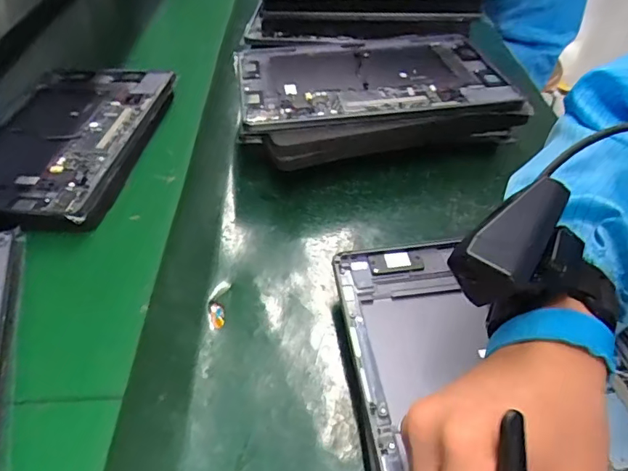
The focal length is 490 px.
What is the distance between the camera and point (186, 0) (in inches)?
42.57

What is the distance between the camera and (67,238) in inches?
16.95

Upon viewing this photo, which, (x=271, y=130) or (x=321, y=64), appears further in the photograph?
(x=321, y=64)

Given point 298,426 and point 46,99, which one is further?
point 46,99

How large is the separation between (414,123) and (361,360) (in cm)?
23.4

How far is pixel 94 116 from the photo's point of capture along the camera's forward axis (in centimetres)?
51.7

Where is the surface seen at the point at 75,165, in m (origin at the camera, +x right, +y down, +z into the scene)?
(-0.219, -0.064, 0.453)

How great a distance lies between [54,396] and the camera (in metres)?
0.32

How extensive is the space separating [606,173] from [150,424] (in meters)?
0.30

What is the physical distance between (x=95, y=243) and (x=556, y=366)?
0.37 m

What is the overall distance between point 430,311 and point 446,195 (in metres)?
0.16

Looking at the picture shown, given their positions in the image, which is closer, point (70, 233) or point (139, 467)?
point (139, 467)

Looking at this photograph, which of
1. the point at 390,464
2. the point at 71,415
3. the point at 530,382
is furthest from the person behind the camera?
the point at 71,415

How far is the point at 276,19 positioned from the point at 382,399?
461 millimetres

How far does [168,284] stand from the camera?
0.37 meters

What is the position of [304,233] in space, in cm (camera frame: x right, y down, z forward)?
(-0.8, -0.2, 41.4)

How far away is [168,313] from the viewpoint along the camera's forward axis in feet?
1.15

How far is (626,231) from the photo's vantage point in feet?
0.82

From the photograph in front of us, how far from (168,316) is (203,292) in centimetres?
2.9

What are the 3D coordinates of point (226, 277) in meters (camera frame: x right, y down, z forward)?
(-0.065, 0.031, 0.367)

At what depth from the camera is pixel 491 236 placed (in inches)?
8.90

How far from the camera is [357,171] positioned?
1.464 ft

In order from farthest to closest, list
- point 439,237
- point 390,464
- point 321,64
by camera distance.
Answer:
point 321,64 → point 439,237 → point 390,464
